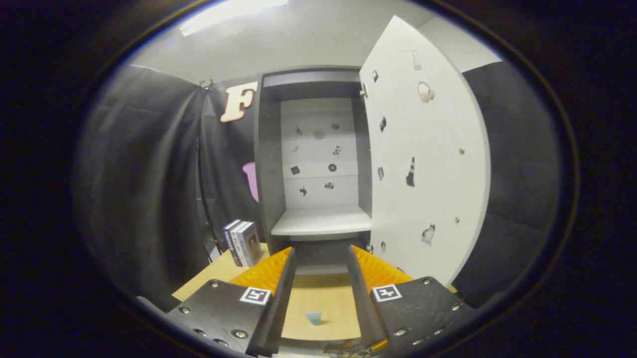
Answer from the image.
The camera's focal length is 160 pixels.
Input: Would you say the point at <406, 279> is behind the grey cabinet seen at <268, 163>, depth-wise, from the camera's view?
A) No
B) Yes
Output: A)
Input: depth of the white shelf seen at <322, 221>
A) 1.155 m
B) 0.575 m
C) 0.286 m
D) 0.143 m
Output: B)
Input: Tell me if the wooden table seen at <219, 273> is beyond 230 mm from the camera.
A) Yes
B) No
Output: A)
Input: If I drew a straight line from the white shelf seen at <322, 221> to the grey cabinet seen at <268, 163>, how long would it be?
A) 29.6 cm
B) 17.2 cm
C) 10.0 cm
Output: A)
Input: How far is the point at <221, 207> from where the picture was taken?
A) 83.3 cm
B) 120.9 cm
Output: A)
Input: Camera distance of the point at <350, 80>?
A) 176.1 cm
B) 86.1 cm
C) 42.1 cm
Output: C)
